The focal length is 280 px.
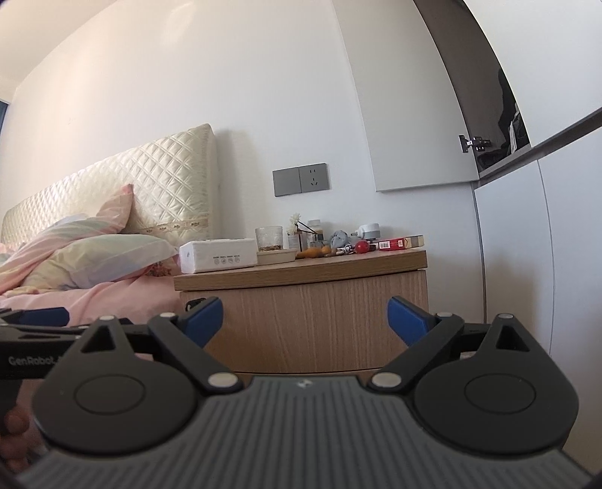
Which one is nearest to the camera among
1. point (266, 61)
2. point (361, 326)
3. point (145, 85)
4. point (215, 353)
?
point (361, 326)

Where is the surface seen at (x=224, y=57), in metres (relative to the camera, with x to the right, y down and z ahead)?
(-0.332, -0.715, 0.943)

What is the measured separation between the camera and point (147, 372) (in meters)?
0.05

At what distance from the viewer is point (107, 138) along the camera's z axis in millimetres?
1012

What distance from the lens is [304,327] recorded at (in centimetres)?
39.9

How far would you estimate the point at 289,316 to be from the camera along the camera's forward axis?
1.326 feet

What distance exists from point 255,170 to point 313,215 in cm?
24.5

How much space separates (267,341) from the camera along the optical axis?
1.341 ft

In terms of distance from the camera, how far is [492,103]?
29.58 inches

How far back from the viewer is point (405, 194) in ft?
2.71

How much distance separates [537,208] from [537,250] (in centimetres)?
9.4

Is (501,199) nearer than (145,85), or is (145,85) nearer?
(501,199)

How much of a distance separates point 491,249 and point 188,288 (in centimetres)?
80.5

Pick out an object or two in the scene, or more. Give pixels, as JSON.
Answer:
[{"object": "shallow dish", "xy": [275, 257]}, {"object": "glass", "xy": [268, 238]}]

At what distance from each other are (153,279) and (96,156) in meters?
0.91

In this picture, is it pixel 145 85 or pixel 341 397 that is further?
pixel 145 85

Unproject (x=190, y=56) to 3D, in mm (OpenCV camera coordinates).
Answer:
(-503, -774, 970)

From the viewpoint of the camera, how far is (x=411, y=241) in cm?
50.2
